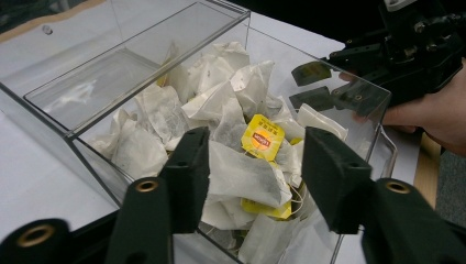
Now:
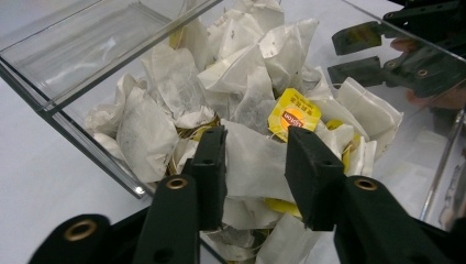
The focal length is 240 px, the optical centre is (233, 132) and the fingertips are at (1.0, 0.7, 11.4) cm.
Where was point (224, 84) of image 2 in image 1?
[204, 113]
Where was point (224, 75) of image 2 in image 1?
[203, 106]
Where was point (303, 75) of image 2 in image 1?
[268, 103]
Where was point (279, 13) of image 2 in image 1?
[245, 56]
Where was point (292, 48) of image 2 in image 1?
[256, 83]
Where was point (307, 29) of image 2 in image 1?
[266, 68]
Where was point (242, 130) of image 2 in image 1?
[219, 146]
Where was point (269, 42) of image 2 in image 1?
[238, 78]
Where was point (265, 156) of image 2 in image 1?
[238, 166]
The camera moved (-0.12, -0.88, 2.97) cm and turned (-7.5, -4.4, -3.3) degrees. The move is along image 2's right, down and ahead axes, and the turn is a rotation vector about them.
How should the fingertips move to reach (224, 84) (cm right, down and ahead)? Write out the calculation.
Same point in image 1: (204, 113)
Lens distortion: small
Corrected for the turn = (204, 113) rotated by (7.5, 4.4, 3.3) degrees = (224, 80)
Parallax in y = 80 − 84 = -4 px, too small to triangulate
Depth ≈ 13.3 cm
Right of the camera = (x − centre x) × depth ÷ focal length = (224 − 233) × 13.3 ÷ 240 = -0.5 cm
Down from the camera = (y − centre y) × depth ÷ focal length = (84 − 132) × 13.3 ÷ 240 = -2.7 cm
Offset = (right, down, depth) − fingertips = (-0.5, -2.7, 13.3) − (1.0, 0.7, 11.4) = (-1.5, -3.4, 1.9) cm
Between the fingers? no
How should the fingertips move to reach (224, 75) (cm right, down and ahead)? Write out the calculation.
Same point in image 1: (203, 106)
Lens distortion: small
Corrected for the turn = (203, 106) rotated by (7.5, 4.4, 3.3) degrees = (224, 73)
Parallax in y = 73 − 75 = -2 px, too small to triangulate
Depth ≈ 13.2 cm
Right of the camera = (x − centre x) × depth ÷ focal length = (224 − 233) × 13.2 ÷ 240 = -0.5 cm
Down from the camera = (y − centre y) × depth ÷ focal length = (75 − 132) × 13.2 ÷ 240 = -3.1 cm
Offset = (right, down, depth) − fingertips = (-0.5, -3.1, 13.2) − (1.0, 0.7, 11.4) = (-1.5, -3.8, 1.8) cm
Between the fingers? no
